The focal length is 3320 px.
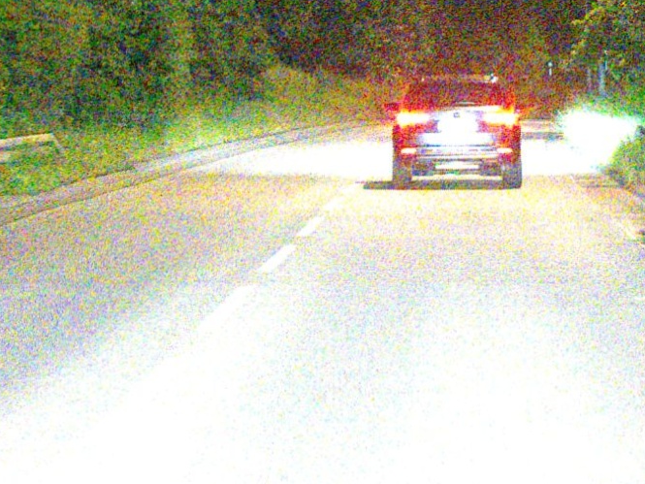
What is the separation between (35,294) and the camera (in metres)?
24.0

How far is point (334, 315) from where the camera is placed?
2192 cm

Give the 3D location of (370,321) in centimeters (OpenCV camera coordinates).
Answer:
(30, 50, 2120)

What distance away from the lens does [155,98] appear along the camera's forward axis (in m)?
58.3

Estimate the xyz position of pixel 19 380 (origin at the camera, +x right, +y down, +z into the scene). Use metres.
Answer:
(-1.57, 0.71, 17.35)

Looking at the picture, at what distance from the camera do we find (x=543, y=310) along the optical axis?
2214cm

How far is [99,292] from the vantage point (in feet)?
79.2

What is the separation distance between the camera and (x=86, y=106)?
165ft

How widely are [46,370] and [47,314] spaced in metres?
4.06

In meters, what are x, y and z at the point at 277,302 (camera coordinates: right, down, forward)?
(-0.31, 0.42, 23.21)

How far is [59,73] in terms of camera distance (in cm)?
4345

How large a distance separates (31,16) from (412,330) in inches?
909

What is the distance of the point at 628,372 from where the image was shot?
17.8 meters

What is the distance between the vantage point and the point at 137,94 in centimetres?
5724
